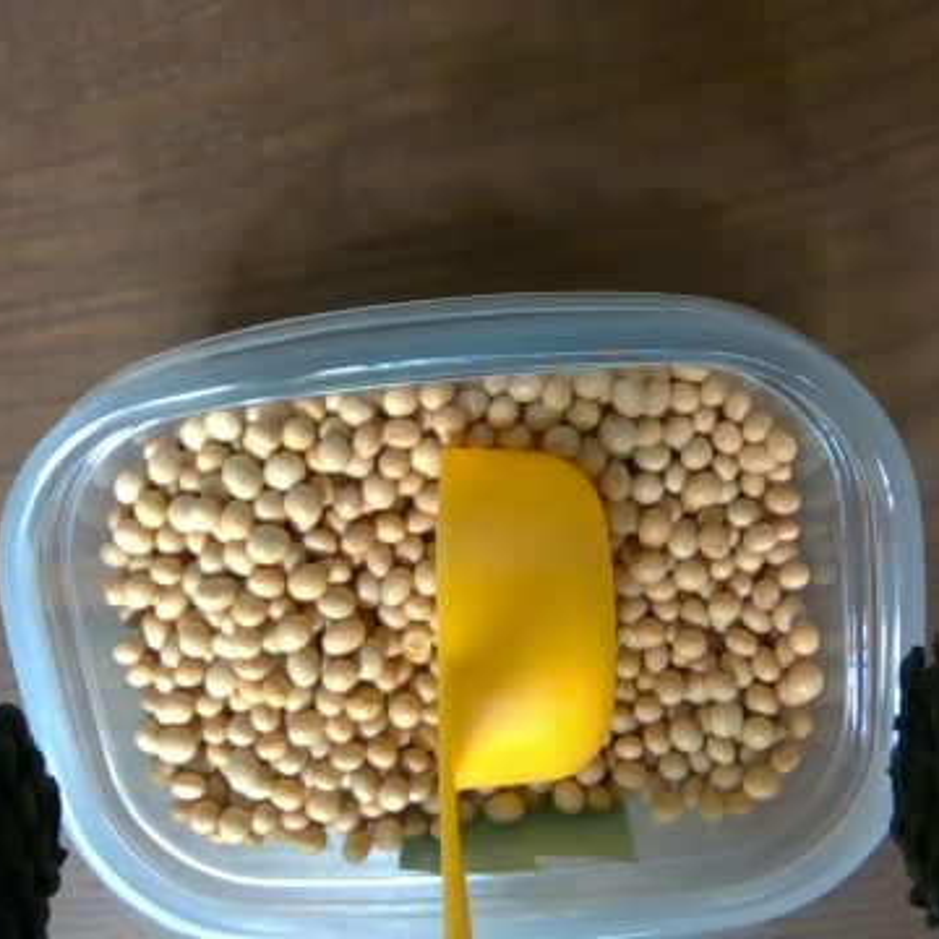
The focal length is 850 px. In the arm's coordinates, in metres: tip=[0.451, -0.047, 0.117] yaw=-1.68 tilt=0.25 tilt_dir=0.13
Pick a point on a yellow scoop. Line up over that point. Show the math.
Yellow scoop: pixel (522, 569)
Going straight down, the gripper lands at: (461, 609)
Error right in the image ~ 0.010 m
Error up in the image ~ 0.006 m
Image right, in the arm's axes = (cos(yaw), sin(yaw)) = (cos(-1.68), sin(-1.68)) = (-0.109, -0.994)
Image up, in the arm's axes = (-sin(yaw), cos(yaw)) = (0.994, -0.109)
Move = error right * image right + error up * image up = 0.010 * (-0.109, -0.994) + 0.006 * (0.994, -0.109) = (0.005, -0.011) m
Goal = tip + move = (0.451, -0.047) + (0.005, -0.011) = (0.456, -0.058) m
Distance to move = sqrt(0.005**2 + (-0.011)**2) = 0.012 m
Lined up before the move (within 0.02 m)? 0.012 < 0.02, so yes
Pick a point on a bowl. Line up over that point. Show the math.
Bowl: pixel (715, 875)
Going straight down, the gripper lands at: (461, 609)
Error right in the image ~ 0.049 m
Error up in the image ~ -0.055 m
Image right, in the arm's axes = (cos(yaw), sin(yaw)) = (cos(-1.68), sin(-1.68)) = (-0.109, -0.994)
Image up, in the arm's axes = (-sin(yaw), cos(yaw)) = (0.994, -0.109)
Move = error right * image right + error up * image up = 0.049 * (-0.109, -0.994) + (-0.055) * (0.994, -0.109) = (-0.060, -0.043) m
Goal = tip + move = (0.451, -0.047) + (-0.060, -0.043) = (0.391, -0.090) m
Distance to move = sqrt((-0.060)**2 + (-0.043)**2) = 0.074 m
Lined up before the move (within 0.02 m)? 0.074 >= 0.02, so no
